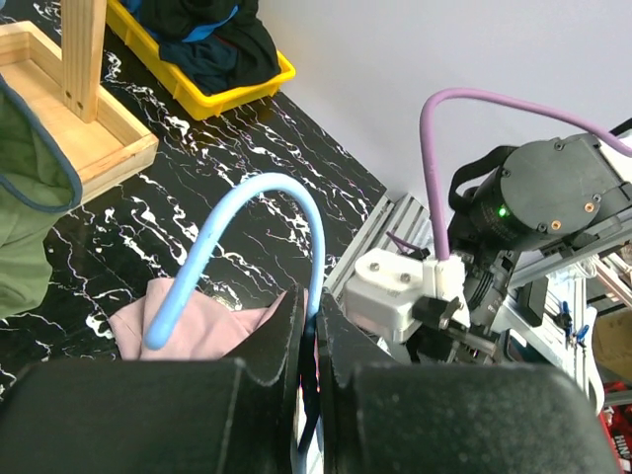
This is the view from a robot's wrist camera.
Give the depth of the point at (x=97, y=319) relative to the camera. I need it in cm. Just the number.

43.6

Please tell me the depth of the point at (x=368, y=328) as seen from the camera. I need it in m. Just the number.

0.218

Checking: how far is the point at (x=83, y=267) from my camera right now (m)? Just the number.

0.454

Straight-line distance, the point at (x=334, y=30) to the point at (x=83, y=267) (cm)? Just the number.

57.8

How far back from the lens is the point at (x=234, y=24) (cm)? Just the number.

62.7

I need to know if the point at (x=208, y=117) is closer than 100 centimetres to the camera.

yes

